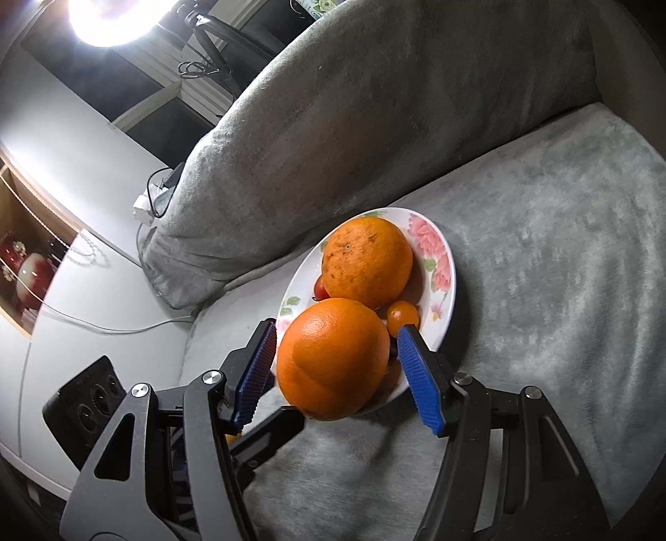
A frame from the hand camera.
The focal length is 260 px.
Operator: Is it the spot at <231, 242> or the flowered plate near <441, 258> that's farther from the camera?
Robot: The spot at <231, 242>
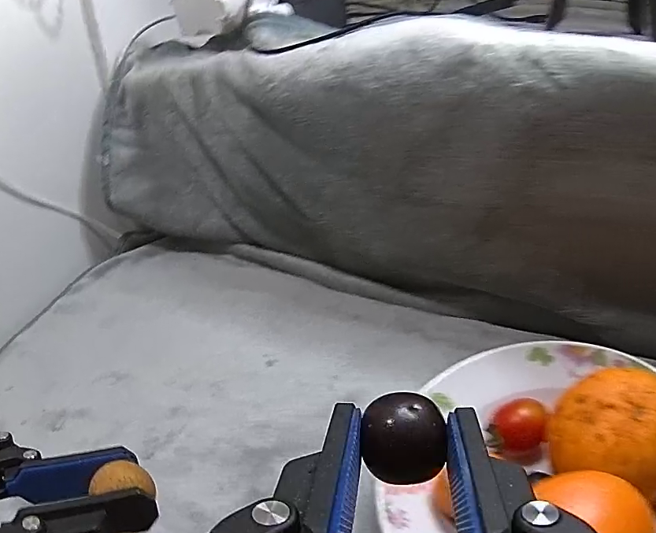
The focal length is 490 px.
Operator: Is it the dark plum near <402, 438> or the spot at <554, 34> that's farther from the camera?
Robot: The spot at <554, 34>
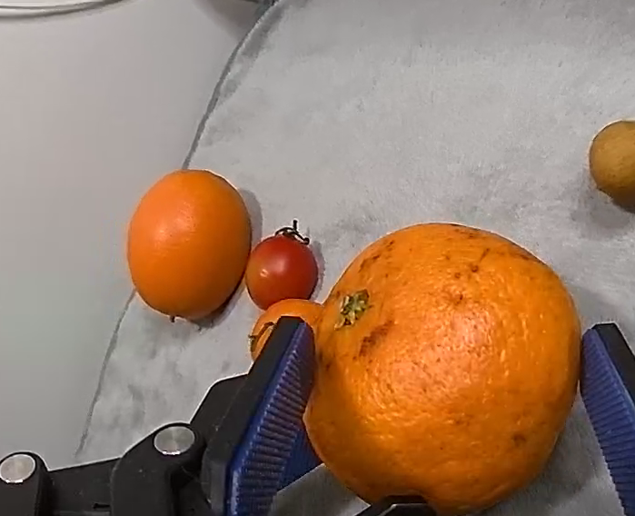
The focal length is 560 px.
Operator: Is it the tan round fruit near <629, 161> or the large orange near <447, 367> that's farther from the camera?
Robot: The tan round fruit
